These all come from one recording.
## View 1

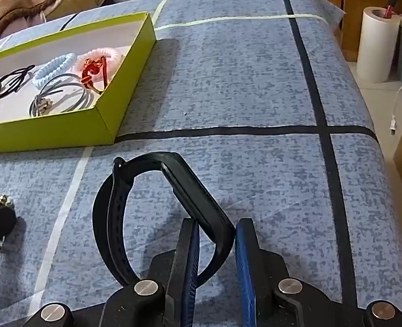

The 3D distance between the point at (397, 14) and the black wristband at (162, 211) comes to 105 cm.
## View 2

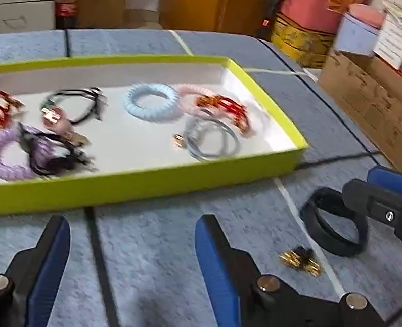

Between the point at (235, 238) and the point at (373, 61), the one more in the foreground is the point at (235, 238).
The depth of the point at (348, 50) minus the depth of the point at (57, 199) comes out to 75 cm.
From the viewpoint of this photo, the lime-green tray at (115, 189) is 19 cm away.
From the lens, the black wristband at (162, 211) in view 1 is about 16 cm away.
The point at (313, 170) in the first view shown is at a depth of 16 cm.
